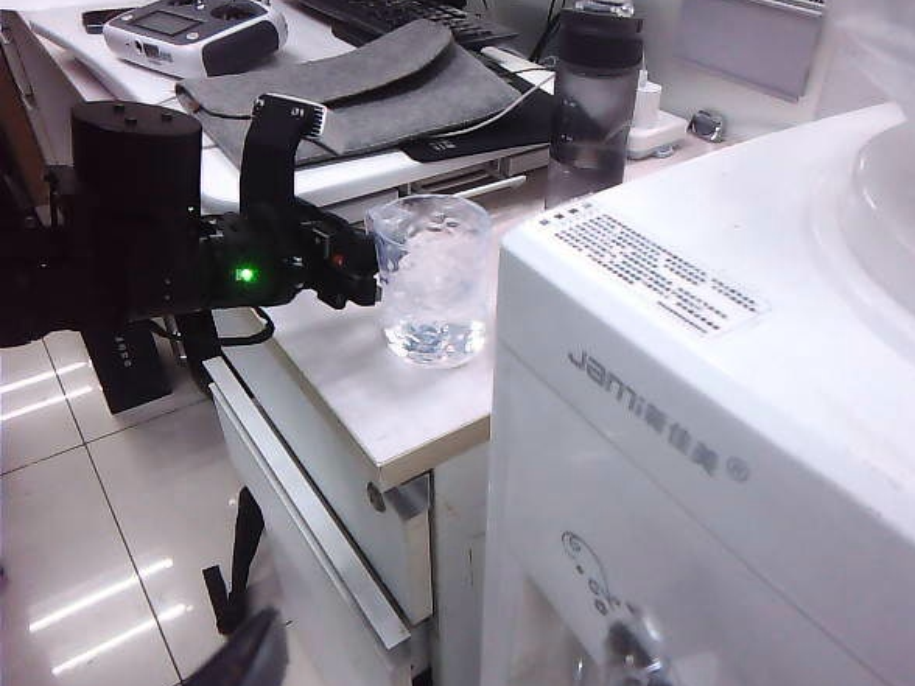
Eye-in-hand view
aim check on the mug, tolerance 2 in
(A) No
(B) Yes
(A) No
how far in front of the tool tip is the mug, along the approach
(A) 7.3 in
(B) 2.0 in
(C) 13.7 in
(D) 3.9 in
(C) 13.7 in
